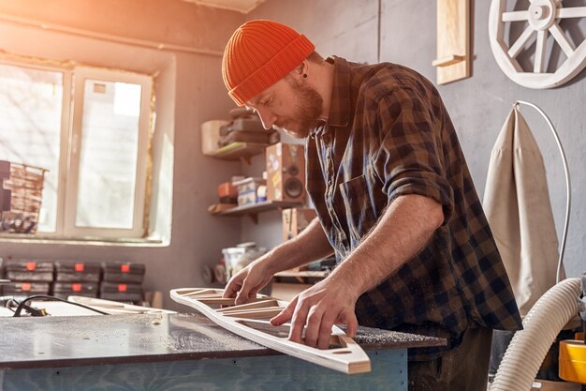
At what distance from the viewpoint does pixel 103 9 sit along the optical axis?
537cm

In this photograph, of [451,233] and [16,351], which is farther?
[451,233]

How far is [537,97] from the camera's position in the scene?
3020 millimetres

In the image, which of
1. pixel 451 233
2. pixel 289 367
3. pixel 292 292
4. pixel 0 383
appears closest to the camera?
pixel 0 383

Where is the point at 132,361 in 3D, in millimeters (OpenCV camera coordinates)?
(-261, 270, 1144)

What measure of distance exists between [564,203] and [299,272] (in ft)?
5.52

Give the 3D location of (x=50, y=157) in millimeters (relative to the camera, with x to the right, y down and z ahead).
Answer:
(-1912, -295, 5531)

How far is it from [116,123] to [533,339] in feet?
13.9

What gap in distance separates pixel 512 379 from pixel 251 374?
1.30m

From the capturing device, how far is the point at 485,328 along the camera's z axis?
167cm

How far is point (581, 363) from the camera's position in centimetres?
233

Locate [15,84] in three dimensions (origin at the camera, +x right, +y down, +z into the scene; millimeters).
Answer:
(-2162, -860, 5473)

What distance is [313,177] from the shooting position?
6.82 ft

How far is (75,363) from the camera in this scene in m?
1.11

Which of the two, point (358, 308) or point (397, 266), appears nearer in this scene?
point (397, 266)

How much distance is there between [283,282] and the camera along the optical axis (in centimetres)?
461

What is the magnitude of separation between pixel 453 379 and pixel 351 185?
52cm

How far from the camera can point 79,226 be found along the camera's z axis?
5531 mm

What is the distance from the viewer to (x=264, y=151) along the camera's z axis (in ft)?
17.3

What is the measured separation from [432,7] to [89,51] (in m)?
2.88

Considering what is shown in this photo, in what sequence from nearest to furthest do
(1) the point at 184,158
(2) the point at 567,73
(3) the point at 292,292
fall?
(2) the point at 567,73
(3) the point at 292,292
(1) the point at 184,158

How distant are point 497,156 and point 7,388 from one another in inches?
86.9
